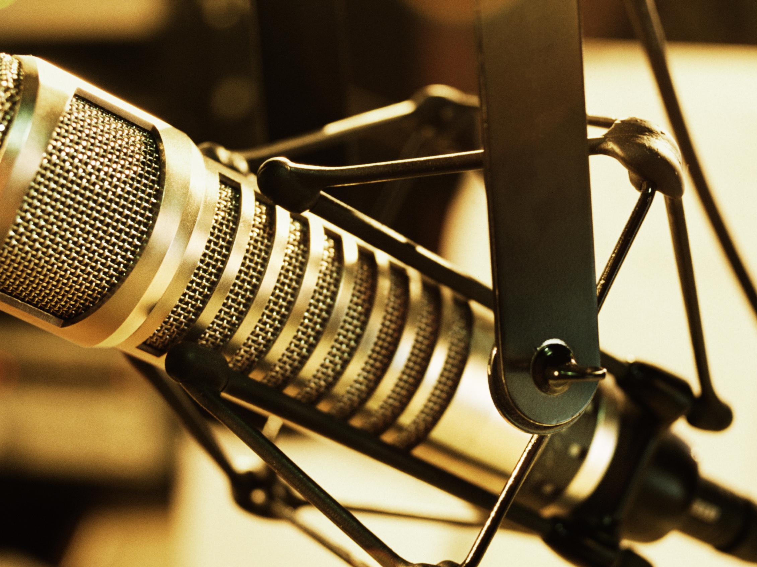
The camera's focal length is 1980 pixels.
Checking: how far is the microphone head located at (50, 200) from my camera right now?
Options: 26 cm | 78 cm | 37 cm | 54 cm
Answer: 54 cm
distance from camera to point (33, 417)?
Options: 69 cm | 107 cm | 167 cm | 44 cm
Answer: 107 cm
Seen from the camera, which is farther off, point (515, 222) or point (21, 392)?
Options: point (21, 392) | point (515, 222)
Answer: point (21, 392)
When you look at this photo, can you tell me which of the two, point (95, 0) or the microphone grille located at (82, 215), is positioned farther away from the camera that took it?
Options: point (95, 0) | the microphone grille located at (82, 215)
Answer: point (95, 0)
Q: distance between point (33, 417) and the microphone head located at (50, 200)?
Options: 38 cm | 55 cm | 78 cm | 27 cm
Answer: 55 cm
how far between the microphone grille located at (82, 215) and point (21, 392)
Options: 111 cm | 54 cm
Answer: 54 cm
